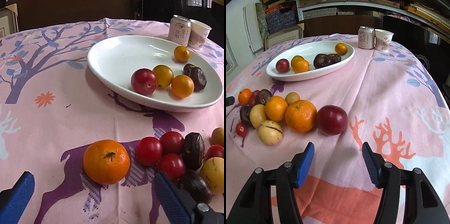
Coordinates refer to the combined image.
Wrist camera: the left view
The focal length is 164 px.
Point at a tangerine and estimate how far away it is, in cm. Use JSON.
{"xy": [106, 161], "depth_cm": 14.1}
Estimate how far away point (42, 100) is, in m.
0.244
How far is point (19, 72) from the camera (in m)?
0.307
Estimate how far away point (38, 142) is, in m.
0.197
